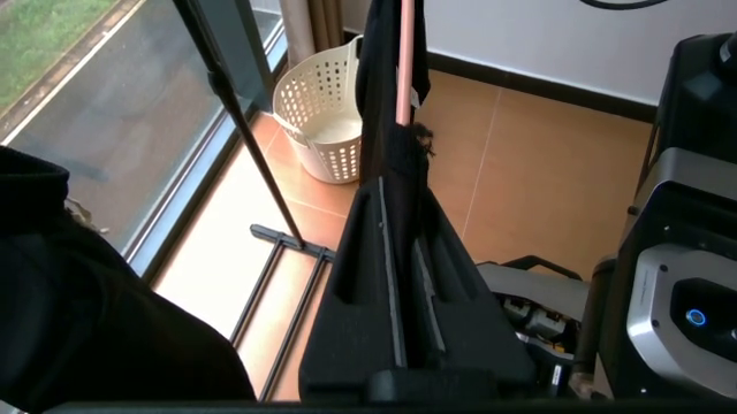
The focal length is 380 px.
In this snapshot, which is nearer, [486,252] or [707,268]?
[707,268]

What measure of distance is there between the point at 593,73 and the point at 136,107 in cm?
153.1

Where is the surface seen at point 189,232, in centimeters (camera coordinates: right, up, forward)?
(-62.6, -9.2, 132.3)

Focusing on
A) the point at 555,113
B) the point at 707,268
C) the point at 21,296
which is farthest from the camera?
the point at 555,113

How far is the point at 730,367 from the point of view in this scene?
334 millimetres

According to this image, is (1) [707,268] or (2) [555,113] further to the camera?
(2) [555,113]

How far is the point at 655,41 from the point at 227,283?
1.604 m

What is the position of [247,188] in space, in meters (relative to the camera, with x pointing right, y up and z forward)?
(-0.441, 0.072, 1.391)

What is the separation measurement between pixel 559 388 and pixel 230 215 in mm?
1125

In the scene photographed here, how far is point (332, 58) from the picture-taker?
1.240 m

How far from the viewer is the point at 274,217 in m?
1.330

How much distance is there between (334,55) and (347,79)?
97 mm

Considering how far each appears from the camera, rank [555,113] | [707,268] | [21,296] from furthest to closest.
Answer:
[555,113] > [707,268] > [21,296]

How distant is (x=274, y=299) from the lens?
1.203 meters

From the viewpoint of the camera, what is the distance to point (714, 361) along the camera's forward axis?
33.7 centimetres

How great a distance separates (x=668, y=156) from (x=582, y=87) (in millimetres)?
1176

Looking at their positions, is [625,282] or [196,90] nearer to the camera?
[625,282]

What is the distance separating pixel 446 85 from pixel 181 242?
1208 millimetres

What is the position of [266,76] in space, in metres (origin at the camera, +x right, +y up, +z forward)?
(-0.362, 0.481, 1.366)

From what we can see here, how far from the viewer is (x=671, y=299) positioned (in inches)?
14.47

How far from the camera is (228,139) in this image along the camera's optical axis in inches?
55.83

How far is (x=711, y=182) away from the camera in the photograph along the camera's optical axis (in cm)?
40.3

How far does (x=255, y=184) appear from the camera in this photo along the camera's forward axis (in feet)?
4.582
